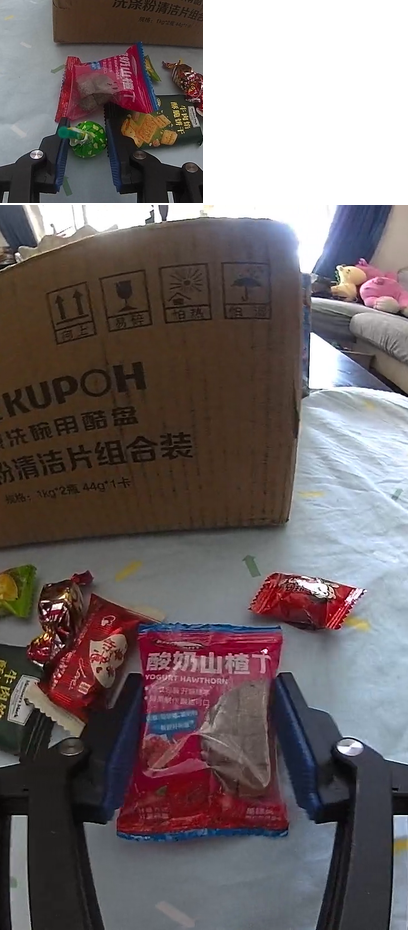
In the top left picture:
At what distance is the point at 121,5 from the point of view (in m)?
0.135

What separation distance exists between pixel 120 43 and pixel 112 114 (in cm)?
8.8

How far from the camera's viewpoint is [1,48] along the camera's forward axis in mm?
153

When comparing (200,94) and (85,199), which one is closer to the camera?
(85,199)

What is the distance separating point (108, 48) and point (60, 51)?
5.1 cm

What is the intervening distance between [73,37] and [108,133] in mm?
103

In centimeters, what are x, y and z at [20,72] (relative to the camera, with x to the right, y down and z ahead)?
(-7.4, -2.5, 14.3)

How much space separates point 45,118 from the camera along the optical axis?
5.04 inches

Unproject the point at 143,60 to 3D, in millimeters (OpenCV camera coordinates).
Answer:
(31, -30, 121)

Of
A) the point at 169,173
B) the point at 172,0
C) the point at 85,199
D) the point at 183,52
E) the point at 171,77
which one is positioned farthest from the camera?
the point at 183,52

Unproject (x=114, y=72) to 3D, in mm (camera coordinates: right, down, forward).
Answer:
(9, -19, 115)

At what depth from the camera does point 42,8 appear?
0.650 feet

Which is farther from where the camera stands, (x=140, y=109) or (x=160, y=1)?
(x=160, y=1)

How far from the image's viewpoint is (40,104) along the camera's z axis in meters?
0.133

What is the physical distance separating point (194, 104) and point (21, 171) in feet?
0.488

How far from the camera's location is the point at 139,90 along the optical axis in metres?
0.112

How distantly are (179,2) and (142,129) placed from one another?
0.126m

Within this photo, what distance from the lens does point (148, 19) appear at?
0.155m

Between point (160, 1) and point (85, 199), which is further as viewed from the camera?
point (160, 1)

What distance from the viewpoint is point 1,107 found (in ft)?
0.407

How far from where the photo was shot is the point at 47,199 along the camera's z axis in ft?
0.327

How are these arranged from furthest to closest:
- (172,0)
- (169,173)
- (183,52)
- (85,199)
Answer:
1. (183,52)
2. (172,0)
3. (85,199)
4. (169,173)
